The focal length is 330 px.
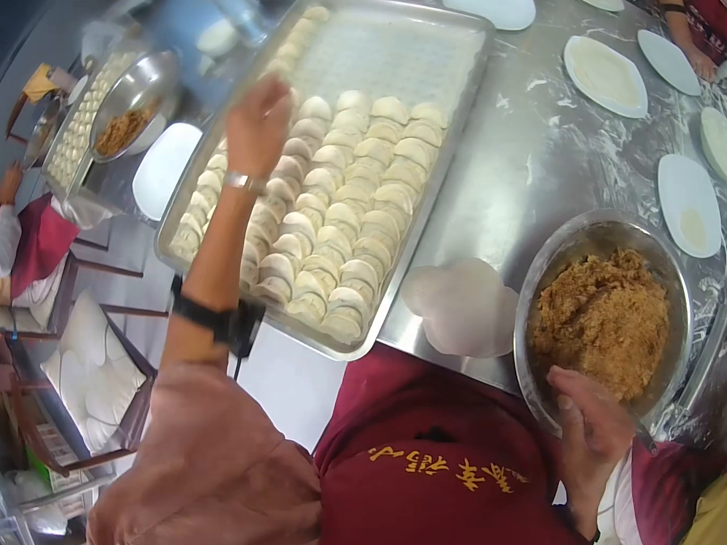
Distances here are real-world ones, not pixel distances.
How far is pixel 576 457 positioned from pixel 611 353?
0.139 metres

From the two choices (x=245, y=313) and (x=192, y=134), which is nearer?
(x=245, y=313)

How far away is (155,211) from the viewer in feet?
1.719

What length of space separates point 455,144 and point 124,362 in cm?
87.8

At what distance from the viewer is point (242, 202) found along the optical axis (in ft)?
0.950

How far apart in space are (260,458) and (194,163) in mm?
464

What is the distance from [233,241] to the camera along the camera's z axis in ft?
0.983

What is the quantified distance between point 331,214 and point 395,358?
0.757 feet

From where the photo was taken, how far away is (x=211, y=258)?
285mm

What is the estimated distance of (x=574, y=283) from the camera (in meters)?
0.345

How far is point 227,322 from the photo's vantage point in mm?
298

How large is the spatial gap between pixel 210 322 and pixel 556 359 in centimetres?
40.1

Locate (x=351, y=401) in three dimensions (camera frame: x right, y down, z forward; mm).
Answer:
(-19, 201, 482)

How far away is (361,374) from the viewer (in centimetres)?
49.7

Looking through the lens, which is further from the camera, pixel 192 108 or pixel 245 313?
pixel 192 108

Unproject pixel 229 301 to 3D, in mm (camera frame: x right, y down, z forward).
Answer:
(-132, 29, 303)

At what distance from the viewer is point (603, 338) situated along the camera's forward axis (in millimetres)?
284

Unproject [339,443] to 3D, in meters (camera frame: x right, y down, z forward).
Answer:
(-0.030, 0.219, 0.379)

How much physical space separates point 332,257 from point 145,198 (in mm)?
412

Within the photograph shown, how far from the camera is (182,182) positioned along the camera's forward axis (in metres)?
0.467
